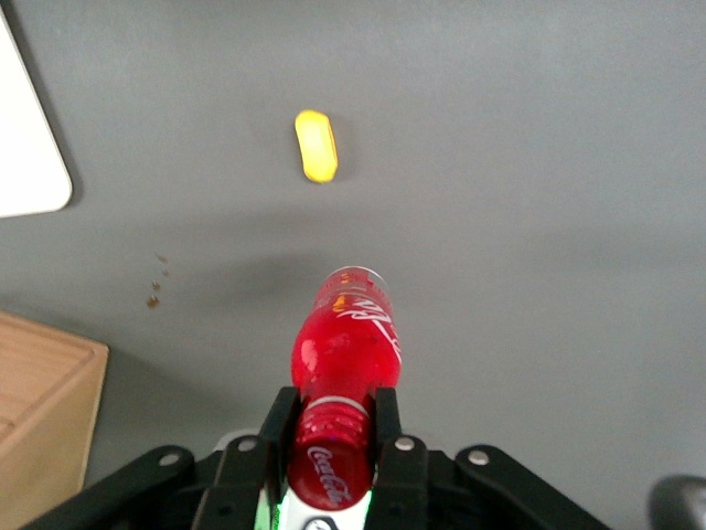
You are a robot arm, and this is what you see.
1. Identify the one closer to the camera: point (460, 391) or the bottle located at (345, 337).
Comparing how far point (460, 391) and the bottle located at (345, 337) are from the camera, the nearer is the bottle located at (345, 337).
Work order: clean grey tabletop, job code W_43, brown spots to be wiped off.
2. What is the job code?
The job code is W_43.
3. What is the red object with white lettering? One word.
Bottle
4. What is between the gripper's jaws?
A red Coca-Cola bottle is held between the black gripper jaws.
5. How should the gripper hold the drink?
Grip it firmly enough not to slip, but gently enough not to crush or dent it.
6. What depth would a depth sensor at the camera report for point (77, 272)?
Point (77, 272) appears at a camera distance of 23.3 inches.
